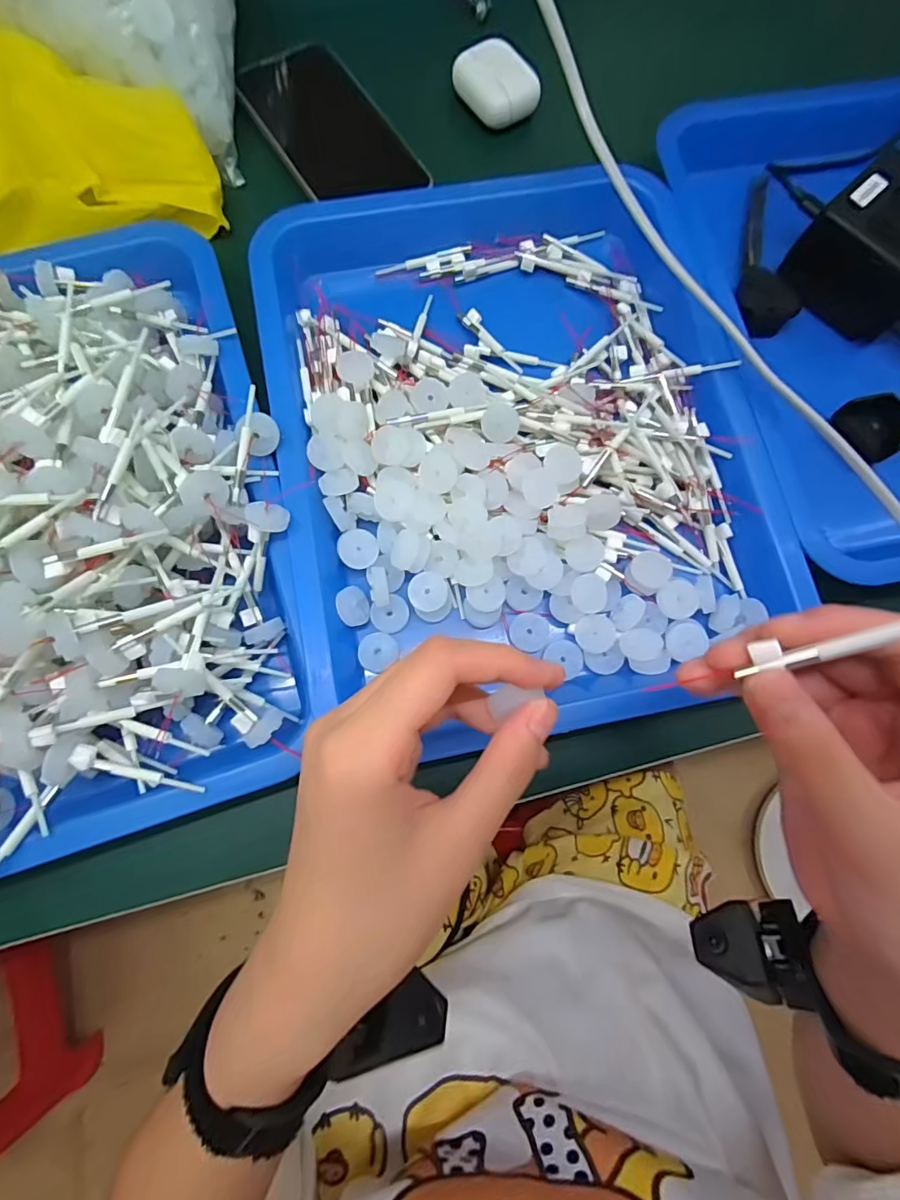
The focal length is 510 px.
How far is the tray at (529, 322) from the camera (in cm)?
29.6
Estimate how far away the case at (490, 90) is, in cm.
35.4
